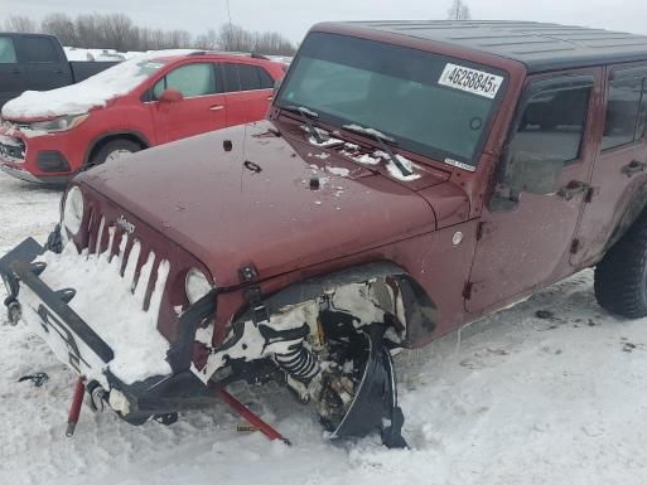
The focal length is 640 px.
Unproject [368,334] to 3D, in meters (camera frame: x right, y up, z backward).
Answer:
(0.22, -0.44, -3.03)

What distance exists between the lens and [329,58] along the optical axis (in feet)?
13.0

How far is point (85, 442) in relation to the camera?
3.09 meters

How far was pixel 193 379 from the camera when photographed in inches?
99.8

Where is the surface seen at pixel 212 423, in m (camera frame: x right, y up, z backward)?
(-0.57, -0.93, -3.28)

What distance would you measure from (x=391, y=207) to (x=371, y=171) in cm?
39

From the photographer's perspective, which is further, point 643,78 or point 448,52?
point 643,78

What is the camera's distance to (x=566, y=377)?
3.88 metres

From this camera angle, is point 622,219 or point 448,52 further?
point 622,219

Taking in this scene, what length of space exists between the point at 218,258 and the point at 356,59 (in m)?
1.86

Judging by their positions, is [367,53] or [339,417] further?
[367,53]

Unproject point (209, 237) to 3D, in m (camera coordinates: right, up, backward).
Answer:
(-0.45, 0.02, -2.58)

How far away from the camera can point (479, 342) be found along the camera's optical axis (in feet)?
14.0

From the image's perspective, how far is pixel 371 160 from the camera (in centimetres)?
330

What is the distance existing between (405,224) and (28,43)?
33.7ft

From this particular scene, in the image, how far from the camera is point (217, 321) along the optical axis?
2.41 meters

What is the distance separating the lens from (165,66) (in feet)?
25.7

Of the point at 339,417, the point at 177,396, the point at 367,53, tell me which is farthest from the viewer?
the point at 367,53

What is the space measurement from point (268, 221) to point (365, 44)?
5.33ft

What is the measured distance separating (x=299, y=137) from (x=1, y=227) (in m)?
3.90

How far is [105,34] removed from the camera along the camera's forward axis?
38949 millimetres

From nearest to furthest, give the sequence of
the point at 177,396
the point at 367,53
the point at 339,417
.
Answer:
the point at 177,396, the point at 339,417, the point at 367,53

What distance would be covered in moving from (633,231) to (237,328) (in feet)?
10.8
